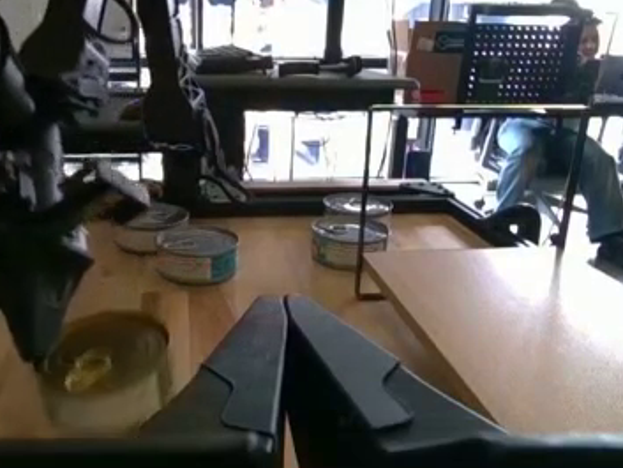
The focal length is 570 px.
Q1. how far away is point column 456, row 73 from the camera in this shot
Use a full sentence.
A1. The distance from the camera to point column 456, row 73 is 245.5 cm.

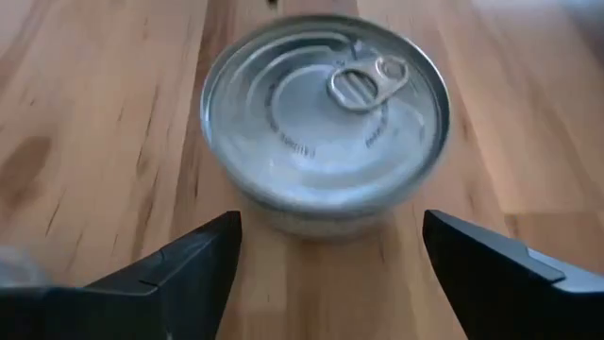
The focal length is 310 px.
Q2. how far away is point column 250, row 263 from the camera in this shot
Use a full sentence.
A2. The distance from the camera to point column 250, row 263 is 11.2 cm.

